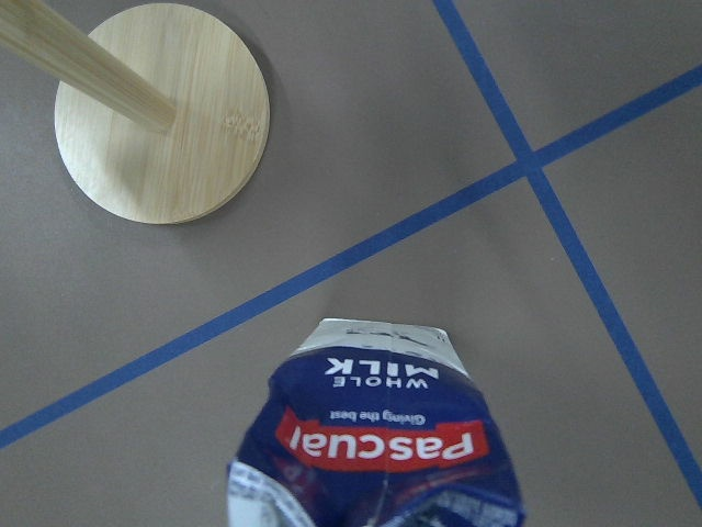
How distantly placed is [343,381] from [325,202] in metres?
0.159

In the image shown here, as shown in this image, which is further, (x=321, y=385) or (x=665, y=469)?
(x=665, y=469)

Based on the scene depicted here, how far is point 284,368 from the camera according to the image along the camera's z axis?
0.167 metres

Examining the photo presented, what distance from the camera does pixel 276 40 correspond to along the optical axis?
11.84 inches

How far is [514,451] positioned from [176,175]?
0.252 meters

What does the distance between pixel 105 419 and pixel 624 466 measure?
307 millimetres

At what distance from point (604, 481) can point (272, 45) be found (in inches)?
12.50

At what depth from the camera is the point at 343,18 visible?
298 mm

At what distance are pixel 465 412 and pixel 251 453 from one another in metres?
0.066

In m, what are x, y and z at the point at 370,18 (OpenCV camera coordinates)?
(0.011, -0.145, 0.297)

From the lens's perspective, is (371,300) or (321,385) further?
(371,300)

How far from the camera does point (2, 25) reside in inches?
6.50

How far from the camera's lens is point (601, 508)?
0.291m

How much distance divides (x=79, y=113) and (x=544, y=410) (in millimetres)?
320

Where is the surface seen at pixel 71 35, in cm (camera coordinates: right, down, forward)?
(-10.7, -8.9, 19.5)

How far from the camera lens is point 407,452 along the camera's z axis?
132mm

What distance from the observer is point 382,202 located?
0.977ft

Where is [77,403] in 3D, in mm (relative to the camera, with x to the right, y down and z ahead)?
(-168, 84, 312)

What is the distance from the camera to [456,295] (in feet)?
0.969

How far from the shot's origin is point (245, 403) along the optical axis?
0.999 ft

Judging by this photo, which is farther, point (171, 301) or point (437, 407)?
point (171, 301)
